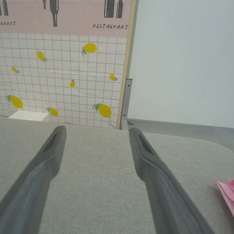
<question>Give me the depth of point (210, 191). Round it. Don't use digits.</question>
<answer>Thirty-three centimetres</answer>
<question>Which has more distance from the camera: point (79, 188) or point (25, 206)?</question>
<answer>Point (79, 188)</answer>
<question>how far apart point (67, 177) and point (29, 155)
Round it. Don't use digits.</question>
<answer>Eleven centimetres</answer>
